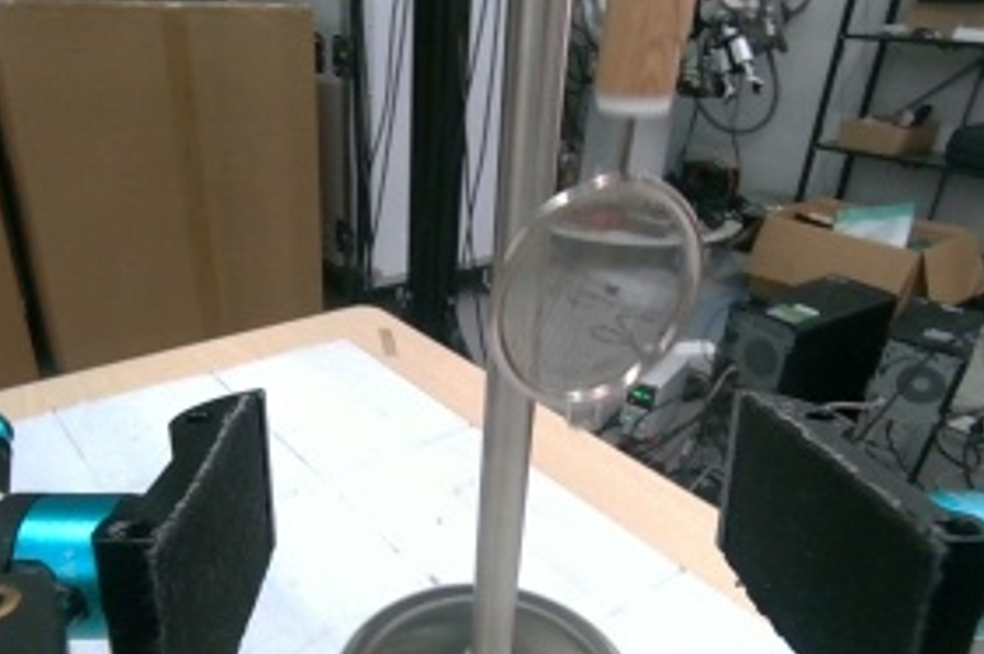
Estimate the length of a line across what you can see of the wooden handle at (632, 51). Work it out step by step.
True size ≈ 1.8 cm
Edges: (604, 47), (676, 59)
Apparent size = sqrt((676 - 604)^2 + (59 - 47)^2) = 73 px
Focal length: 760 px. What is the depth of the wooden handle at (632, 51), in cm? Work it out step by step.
Distance = focal length * true size / apparent size = 760 * 1.8 / 73 = 18.7 cm
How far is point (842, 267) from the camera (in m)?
2.406
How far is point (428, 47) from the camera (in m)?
1.390
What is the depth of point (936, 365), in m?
1.537
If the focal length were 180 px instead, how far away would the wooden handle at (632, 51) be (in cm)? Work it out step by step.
Distance = focal length * true size / apparent size = 180 * 1.8 / 73 = 4.4 cm
